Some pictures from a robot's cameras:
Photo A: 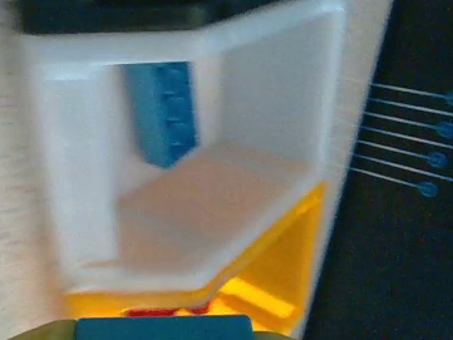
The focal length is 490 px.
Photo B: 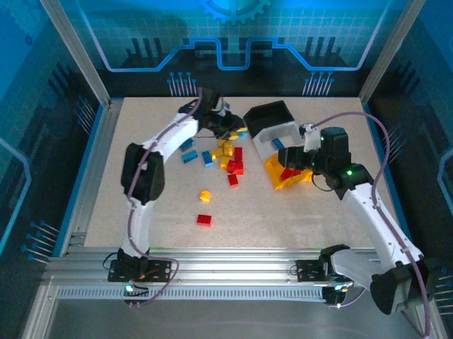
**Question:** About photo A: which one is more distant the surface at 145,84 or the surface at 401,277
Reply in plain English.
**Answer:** It would be the surface at 401,277.

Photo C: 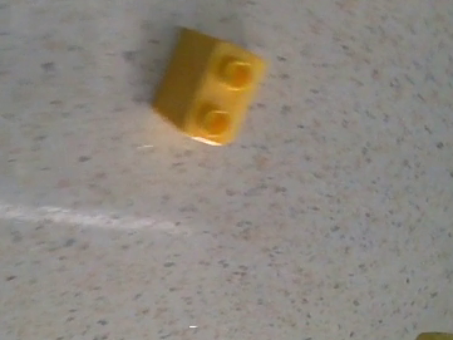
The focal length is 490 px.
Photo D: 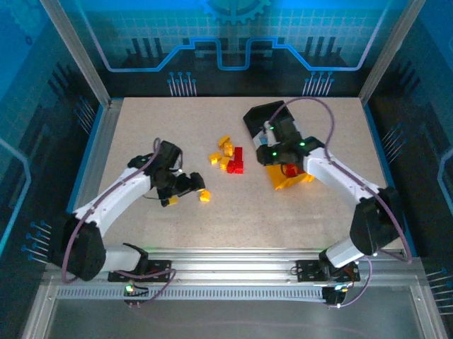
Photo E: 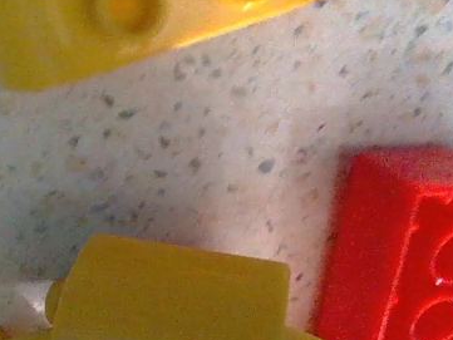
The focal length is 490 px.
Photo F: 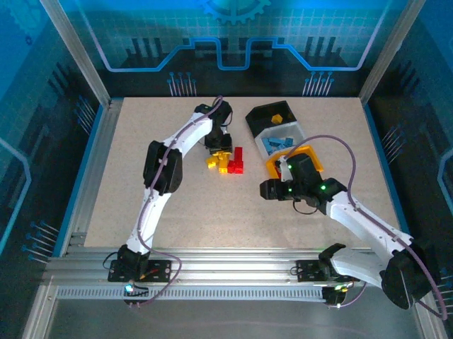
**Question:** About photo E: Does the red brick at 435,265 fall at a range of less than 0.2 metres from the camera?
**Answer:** Yep

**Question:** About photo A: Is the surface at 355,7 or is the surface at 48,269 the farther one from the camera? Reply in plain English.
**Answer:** It's the surface at 355,7.

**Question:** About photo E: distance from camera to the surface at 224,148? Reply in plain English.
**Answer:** I'd say 0.100 metres.

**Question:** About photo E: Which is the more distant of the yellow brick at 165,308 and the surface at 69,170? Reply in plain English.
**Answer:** The surface at 69,170 is deeper.

